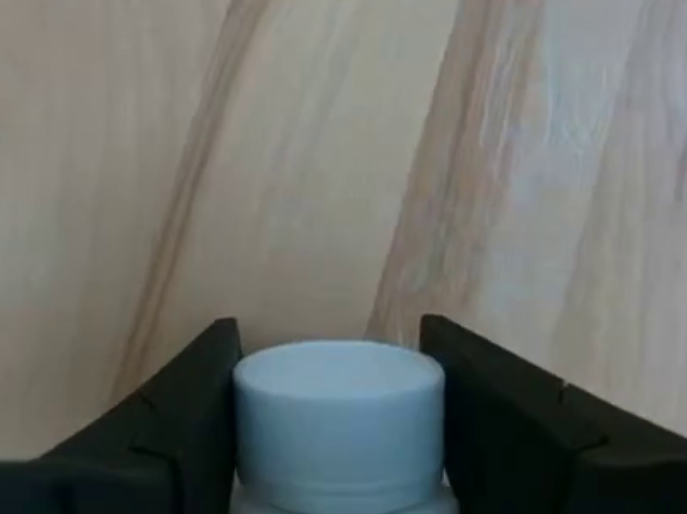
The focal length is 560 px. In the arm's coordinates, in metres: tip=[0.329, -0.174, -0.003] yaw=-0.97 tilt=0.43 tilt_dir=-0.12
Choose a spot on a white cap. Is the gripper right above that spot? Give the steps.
White cap: pixel (340, 398)
Going straight down, the gripper lands at: (325, 335)
Error right in the image ~ -0.011 m, ignoring height (the point only appears right of the landing spot because of the viewpoint)
Error up in the image ~ -0.002 m
Image right, in the arm's axes = (cos(yaw), sin(yaw)) = (cos(-0.97), sin(-0.97)) = (0.565, -0.825)
Image up, in the arm's axes = (-sin(yaw), cos(yaw)) = (0.825, 0.565)
Move = error right * image right + error up * image up = -0.011 * (0.565, -0.825) + (-0.002) * (0.825, 0.565) = (-0.008, 0.008) m
Goal = tip + move = (0.329, -0.174) + (-0.008, 0.008) = (0.321, -0.166) m
Distance to move = sqrt((-0.008)**2 + 0.008**2) = 0.011 m
Lined up (within 0.02 m)? 0.011 < 0.02, so yes
